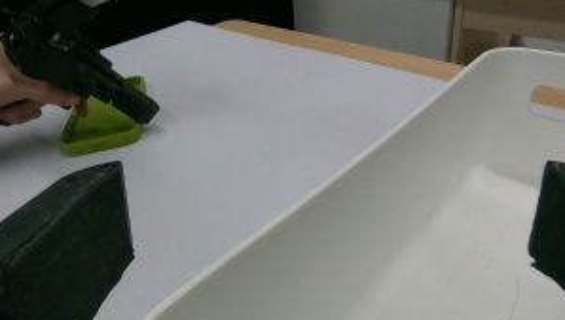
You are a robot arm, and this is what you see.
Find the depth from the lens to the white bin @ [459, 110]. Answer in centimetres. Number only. 24.4
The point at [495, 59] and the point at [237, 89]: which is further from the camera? point at [237, 89]
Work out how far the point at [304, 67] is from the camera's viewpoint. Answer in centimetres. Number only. 51.4
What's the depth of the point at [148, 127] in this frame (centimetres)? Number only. 42.2
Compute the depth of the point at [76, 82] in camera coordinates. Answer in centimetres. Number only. 36.6
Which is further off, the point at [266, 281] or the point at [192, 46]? point at [192, 46]
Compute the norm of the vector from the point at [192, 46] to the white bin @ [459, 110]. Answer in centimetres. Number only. 48.3
